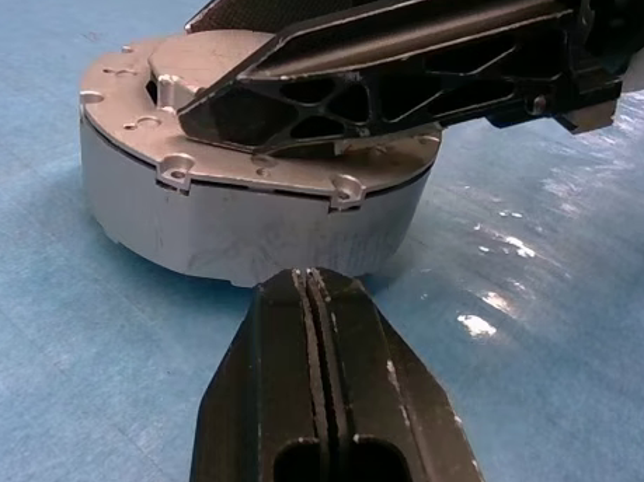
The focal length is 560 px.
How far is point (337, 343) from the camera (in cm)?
7.2
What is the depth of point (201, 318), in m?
0.133
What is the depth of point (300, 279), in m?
0.091
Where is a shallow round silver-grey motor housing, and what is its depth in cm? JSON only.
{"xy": [211, 212], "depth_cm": 11.5}
